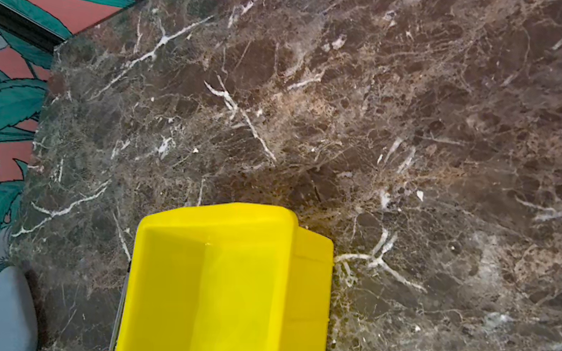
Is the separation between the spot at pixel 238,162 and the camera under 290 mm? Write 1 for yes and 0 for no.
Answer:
0
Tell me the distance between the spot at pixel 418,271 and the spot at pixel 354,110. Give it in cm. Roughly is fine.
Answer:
I get 15 cm.
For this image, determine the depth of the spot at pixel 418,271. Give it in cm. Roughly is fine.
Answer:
Roughly 25 cm from the viewpoint.
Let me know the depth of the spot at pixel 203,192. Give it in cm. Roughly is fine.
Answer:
Maybe 44 cm.
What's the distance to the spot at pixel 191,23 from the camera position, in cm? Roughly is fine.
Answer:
Somewhere near 55 cm.
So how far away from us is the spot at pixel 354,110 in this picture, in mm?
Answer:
That's 335 mm.
